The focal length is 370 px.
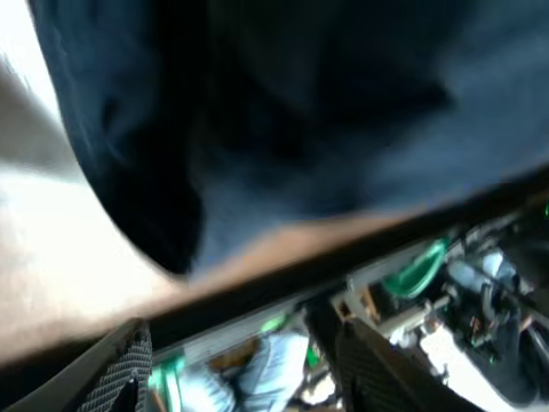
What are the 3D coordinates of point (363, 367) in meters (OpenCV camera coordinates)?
(0.019, 0.035, 0.083)

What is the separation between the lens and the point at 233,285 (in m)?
0.213

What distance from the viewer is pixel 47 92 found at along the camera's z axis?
6.8cm

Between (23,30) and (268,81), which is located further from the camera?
(268,81)

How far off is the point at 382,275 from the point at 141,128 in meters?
0.263

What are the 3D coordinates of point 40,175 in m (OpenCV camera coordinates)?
(-0.055, -0.007, 0.083)

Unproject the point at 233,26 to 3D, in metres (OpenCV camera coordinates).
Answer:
(-0.009, -0.038, 0.078)

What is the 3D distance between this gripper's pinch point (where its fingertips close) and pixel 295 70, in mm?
71

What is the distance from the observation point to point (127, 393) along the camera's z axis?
0.269 ft

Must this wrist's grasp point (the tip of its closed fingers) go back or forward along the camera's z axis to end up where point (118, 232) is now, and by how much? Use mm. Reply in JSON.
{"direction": "forward", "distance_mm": 20}

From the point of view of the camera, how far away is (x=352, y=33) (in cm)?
9.8

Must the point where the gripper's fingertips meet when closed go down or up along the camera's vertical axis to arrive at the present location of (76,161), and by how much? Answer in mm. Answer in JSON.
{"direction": "up", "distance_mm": 44}

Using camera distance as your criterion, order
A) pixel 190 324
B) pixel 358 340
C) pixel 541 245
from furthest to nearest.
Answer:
1. pixel 541 245
2. pixel 190 324
3. pixel 358 340

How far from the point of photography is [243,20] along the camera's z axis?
7.8 cm

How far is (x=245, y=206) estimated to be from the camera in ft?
0.426

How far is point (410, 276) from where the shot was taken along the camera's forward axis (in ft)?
1.115

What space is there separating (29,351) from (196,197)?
0.109 m

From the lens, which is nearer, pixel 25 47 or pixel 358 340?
pixel 25 47

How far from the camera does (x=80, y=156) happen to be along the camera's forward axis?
8.3cm

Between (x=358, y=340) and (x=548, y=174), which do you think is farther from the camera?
(x=548, y=174)

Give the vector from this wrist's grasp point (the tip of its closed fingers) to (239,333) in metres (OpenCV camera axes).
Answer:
(-0.014, 0.047, 0.139)

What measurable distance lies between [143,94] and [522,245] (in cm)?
40.4

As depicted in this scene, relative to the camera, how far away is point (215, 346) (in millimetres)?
227

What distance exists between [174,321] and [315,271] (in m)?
0.094

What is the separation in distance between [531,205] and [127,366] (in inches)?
15.40

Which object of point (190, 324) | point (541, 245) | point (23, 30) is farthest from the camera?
point (541, 245)
